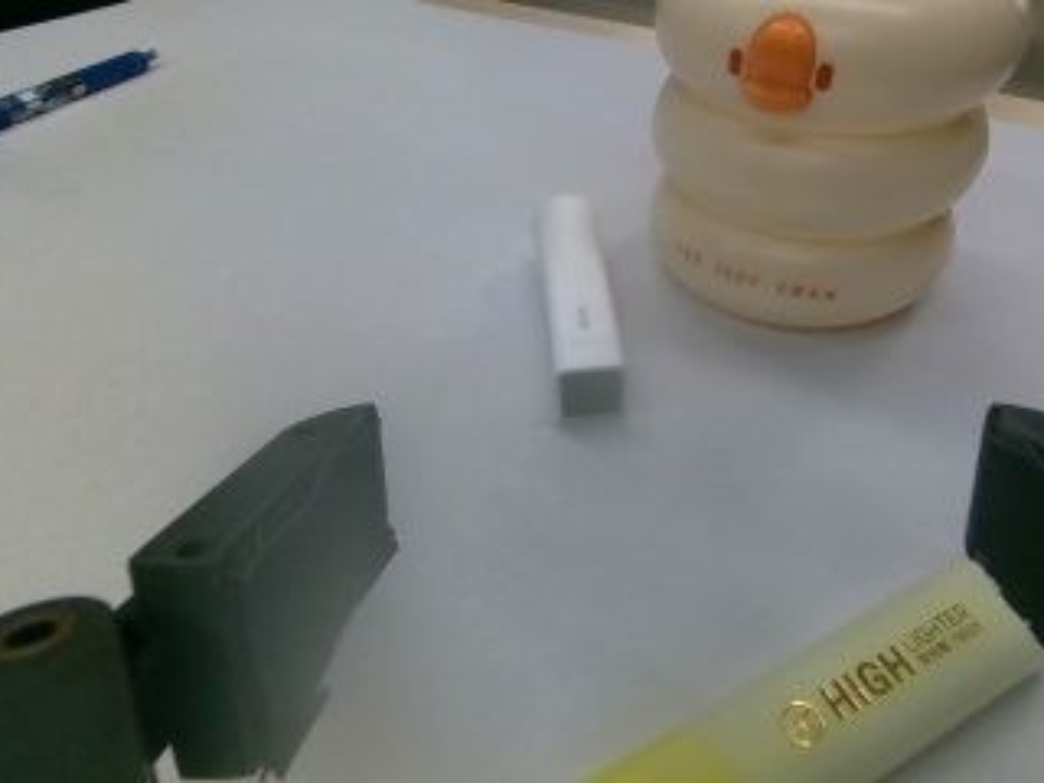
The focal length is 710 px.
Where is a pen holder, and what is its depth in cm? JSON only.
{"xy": [820, 115], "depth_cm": 17.8}
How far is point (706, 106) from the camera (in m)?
0.198
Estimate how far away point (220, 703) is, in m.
0.063
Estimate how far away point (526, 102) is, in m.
0.373
